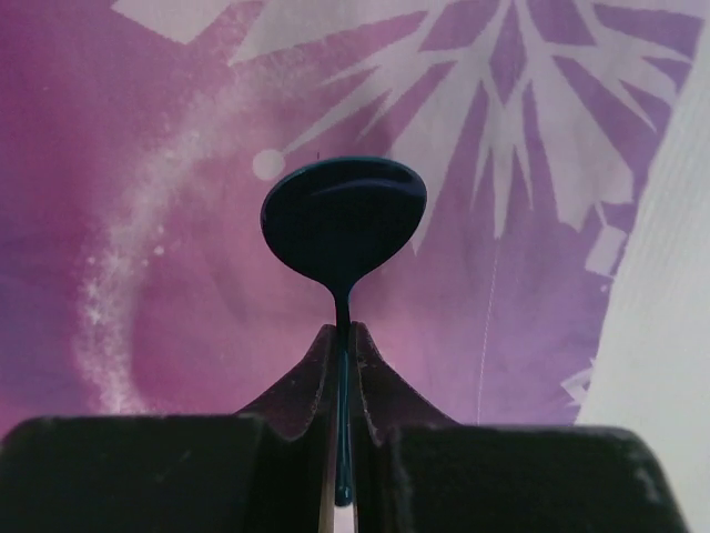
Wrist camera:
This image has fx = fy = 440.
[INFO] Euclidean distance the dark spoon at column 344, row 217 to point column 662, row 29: 9.1 cm
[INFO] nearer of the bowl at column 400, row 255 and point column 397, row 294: Not found
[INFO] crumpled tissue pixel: Not in frame
